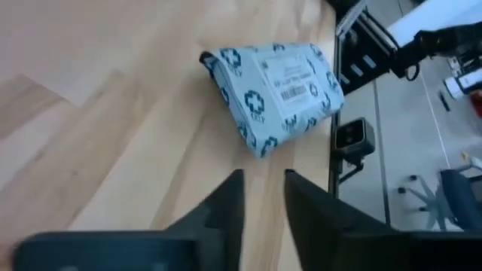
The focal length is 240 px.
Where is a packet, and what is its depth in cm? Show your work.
Pixel: (273, 89)
Opposite edges: (254, 47), (303, 132)
Apparent span = √((303 - 254)² + (132 - 47)²) = 98 px
Actual span ≈ 10.4 cm
Distance from the camera = focal length · actual span / apparent span = 240 · 10.4 / 98 = 25.5 cm
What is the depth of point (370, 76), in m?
0.703
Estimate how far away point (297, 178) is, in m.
0.095
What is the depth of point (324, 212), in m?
0.067
